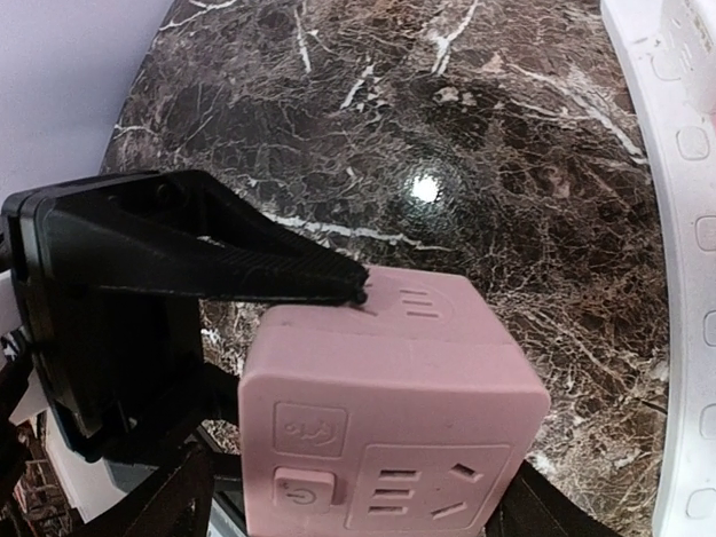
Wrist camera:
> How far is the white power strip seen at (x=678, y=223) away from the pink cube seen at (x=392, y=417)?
Roughly 160 millimetres
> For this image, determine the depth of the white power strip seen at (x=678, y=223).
Roughly 134 millimetres
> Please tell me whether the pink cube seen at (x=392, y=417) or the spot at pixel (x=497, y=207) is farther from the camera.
The spot at pixel (x=497, y=207)
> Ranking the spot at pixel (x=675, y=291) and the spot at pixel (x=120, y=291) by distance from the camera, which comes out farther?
The spot at pixel (x=675, y=291)
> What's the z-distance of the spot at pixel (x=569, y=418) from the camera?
Roughly 178 millimetres
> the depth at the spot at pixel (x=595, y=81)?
Roughly 179 millimetres
